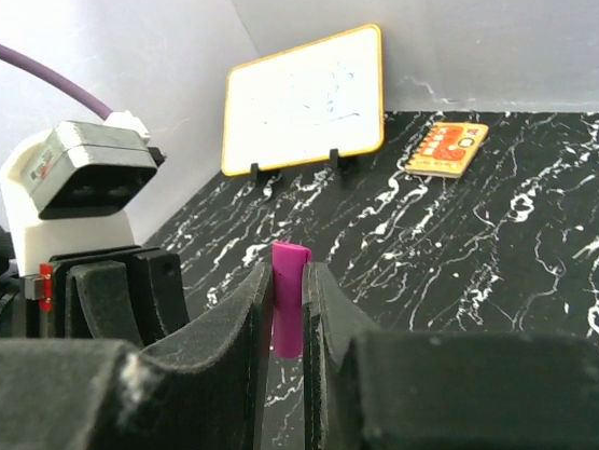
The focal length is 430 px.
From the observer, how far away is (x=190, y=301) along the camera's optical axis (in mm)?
581

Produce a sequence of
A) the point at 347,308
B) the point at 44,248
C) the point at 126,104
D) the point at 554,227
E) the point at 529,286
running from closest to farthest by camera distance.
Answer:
the point at 347,308
the point at 44,248
the point at 529,286
the point at 554,227
the point at 126,104

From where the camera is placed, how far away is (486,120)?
0.59 metres

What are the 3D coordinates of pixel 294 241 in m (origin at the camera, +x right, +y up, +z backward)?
(-0.006, -0.022, -0.576)

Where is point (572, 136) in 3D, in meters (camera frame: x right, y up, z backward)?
(0.326, 0.106, -0.492)

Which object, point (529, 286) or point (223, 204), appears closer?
point (529, 286)

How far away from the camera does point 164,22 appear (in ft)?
2.42

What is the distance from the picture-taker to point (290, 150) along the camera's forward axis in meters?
0.68

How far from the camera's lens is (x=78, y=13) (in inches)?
25.68

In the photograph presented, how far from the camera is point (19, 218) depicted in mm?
181

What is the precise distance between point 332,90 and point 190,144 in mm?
306

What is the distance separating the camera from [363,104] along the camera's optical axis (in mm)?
633

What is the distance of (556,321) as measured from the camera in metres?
0.35

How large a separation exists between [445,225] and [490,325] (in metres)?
0.14

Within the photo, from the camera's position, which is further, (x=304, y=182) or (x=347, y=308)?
(x=304, y=182)

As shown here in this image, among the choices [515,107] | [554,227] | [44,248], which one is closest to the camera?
[44,248]

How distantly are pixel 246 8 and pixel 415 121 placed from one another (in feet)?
1.33

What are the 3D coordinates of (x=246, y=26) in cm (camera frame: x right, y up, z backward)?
(-10.6, 39.6, -84.3)

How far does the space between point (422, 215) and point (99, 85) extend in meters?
0.55

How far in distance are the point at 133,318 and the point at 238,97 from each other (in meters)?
0.64

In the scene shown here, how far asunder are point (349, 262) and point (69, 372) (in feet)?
1.57

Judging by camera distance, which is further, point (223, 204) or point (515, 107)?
point (223, 204)

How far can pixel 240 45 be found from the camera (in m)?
0.84
